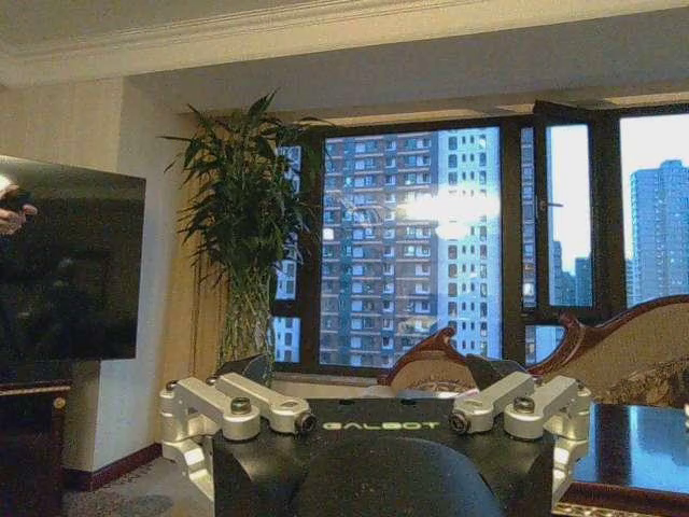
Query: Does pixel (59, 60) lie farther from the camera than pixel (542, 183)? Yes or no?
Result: no
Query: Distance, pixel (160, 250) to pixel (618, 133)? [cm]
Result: roughly 261 centimetres
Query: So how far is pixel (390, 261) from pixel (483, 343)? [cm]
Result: The distance is about 73 centimetres.
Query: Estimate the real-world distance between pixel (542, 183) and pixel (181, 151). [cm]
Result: It comes to 201 centimetres.
